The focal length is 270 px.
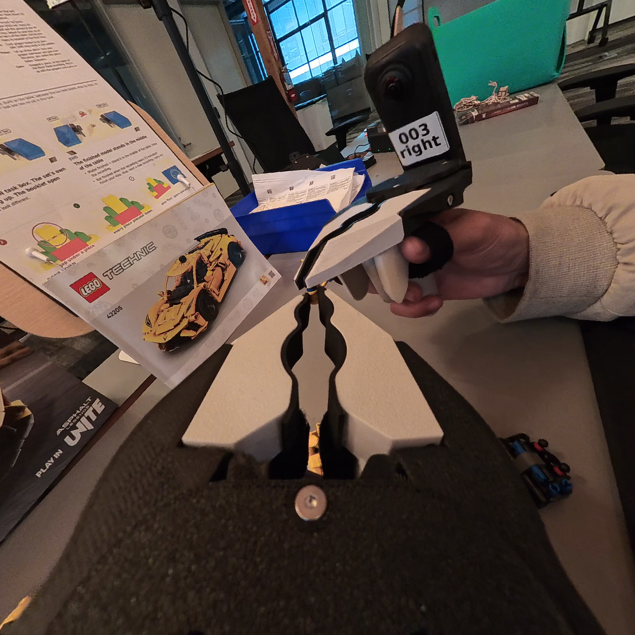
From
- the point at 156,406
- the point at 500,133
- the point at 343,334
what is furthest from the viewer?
the point at 500,133

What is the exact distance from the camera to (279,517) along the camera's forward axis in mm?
48

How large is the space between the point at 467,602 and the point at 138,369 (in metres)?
0.517

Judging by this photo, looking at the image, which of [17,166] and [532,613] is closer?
[532,613]

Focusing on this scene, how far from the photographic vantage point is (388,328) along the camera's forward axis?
0.332 meters

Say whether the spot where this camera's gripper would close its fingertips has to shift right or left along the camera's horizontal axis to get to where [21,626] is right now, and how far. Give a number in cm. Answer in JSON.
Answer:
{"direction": "left", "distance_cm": 4.4}

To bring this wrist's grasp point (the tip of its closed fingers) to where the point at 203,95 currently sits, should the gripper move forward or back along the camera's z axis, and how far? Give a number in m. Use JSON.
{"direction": "forward", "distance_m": 0.460}

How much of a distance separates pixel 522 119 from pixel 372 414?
104.5 cm

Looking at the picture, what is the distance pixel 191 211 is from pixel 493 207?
49.3 centimetres

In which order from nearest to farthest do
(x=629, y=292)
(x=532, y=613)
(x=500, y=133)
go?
(x=532, y=613) < (x=629, y=292) < (x=500, y=133)

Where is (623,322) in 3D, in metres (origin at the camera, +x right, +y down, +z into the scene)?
(0.259, 0.004, 0.226)

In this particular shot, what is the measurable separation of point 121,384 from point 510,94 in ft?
4.839

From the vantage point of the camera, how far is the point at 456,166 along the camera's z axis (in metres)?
0.175

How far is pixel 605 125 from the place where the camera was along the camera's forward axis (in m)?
0.864

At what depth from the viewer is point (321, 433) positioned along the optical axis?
0.820ft

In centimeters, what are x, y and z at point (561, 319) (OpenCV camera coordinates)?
(24.3, 0.2, 26.5)

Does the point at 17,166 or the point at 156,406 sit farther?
the point at 17,166

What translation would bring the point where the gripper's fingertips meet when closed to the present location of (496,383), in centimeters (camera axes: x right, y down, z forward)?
(16.2, 7.4, 8.9)

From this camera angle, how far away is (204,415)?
0.070 m

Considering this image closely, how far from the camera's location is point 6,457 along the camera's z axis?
0.285 metres

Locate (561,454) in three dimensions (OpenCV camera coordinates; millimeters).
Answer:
(174, 98, 190)

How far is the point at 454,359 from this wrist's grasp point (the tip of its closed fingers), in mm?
192

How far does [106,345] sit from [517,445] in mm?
2540

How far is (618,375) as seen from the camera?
0.659ft

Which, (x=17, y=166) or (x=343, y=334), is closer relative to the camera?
(x=343, y=334)

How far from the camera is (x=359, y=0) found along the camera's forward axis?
484.8cm

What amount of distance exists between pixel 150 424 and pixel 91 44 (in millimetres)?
4999
